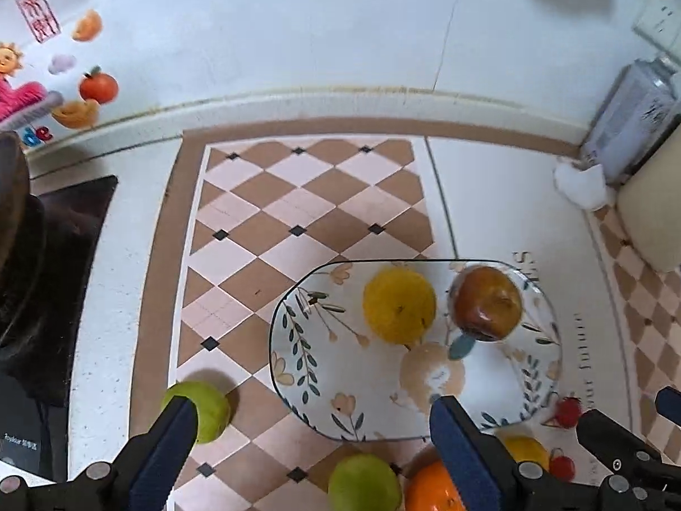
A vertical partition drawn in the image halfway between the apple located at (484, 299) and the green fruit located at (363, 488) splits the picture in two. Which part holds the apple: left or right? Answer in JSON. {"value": "right"}
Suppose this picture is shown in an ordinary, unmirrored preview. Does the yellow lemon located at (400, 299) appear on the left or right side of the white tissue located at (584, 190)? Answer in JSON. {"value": "left"}
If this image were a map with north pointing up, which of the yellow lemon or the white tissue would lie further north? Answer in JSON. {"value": "the white tissue"}
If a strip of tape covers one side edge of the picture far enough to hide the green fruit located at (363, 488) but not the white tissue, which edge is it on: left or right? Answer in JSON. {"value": "left"}
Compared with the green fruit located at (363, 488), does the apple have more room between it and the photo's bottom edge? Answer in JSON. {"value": "yes"}
